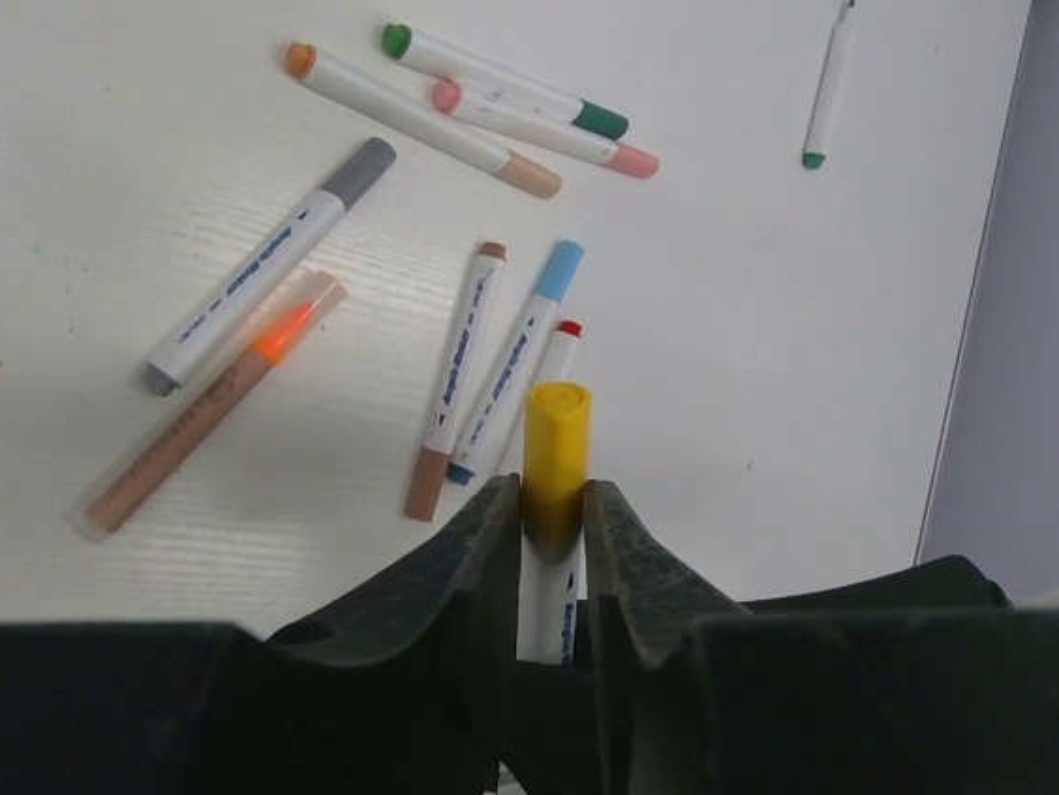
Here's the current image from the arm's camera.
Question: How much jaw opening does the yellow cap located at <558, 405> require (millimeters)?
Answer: It measures about 12 millimeters.

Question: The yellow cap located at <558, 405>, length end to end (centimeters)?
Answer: 3.2 centimeters or so.

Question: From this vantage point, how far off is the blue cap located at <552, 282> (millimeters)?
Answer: Approximately 338 millimeters.

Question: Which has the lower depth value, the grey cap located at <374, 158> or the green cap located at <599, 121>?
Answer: The grey cap is nearer.

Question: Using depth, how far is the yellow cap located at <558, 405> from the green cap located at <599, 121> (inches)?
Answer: It comes to 9.7 inches.

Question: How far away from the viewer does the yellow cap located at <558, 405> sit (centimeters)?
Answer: I'd estimate 13.3 centimeters.

